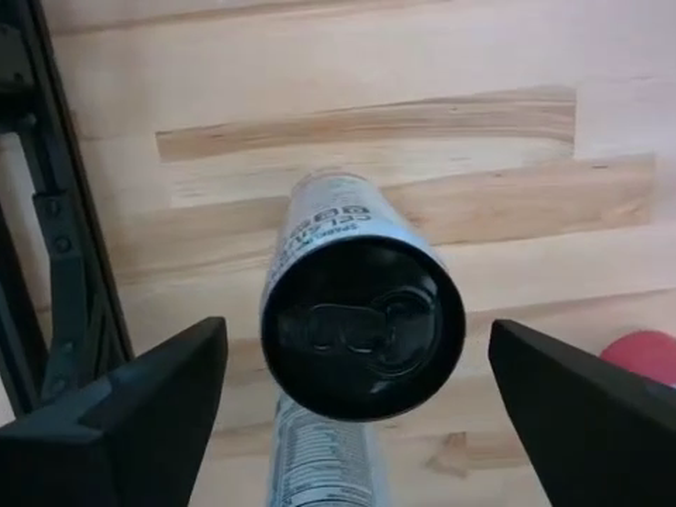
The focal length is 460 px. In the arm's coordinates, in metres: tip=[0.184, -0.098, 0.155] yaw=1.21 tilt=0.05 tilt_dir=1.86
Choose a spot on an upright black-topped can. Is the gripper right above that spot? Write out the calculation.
Upright black-topped can: pixel (364, 327)
Where the gripper would land: (355, 320)
Gap right in the picture: about 0.002 m
Gap up in the picture: about -0.002 m
Picture right, in the arm's axes = (cos(yaw), sin(yaw)) = (cos(1.21), sin(1.21)) = (0.353, 0.936)
Picture up, in the arm's axes = (-sin(yaw), cos(yaw)) = (-0.936, 0.353)
Move = gap right * picture right + gap up * picture up = 0.002 * (0.353, 0.936) + (-0.002) * (-0.936, 0.353) = (0.003, 0.001) m
New position = tip + move = (0.184, -0.098) + (0.003, 0.001) = (0.187, -0.097) m
Length of the move = sqrt(0.003^2 + 0.001^2) = 0.003 m
Lined up (within 0.02 m)? 0.003 < 0.02, so yes
